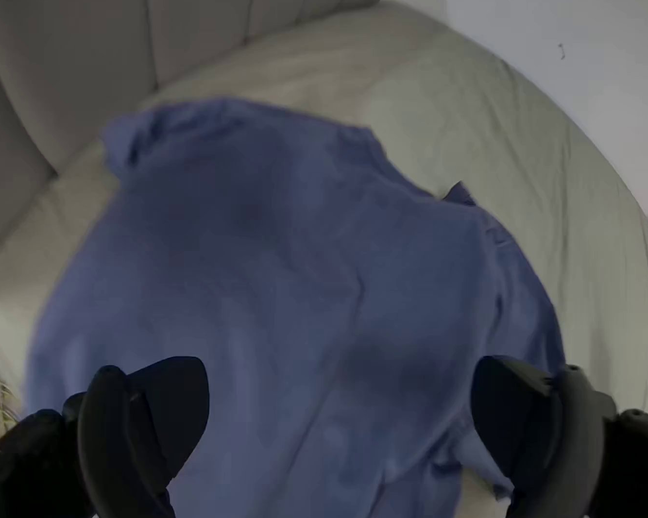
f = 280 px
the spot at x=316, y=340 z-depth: 18.1 cm
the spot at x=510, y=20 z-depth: 48.5 cm
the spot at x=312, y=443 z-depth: 15.5 cm
